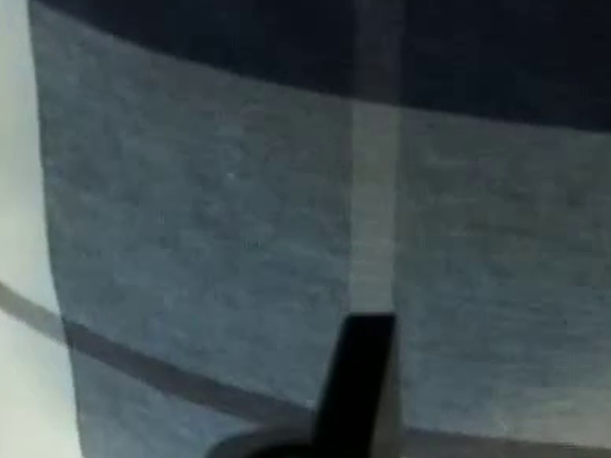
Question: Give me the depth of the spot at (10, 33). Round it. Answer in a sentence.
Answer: The depth at the spot at (10, 33) is 26 centimetres.

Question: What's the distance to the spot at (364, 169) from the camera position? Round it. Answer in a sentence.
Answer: Relative to the camera, the spot at (364, 169) sits at a depth of 23 centimetres.

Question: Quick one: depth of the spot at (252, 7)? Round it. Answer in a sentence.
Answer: Looking through the camera, the spot at (252, 7) is about 22 centimetres away.

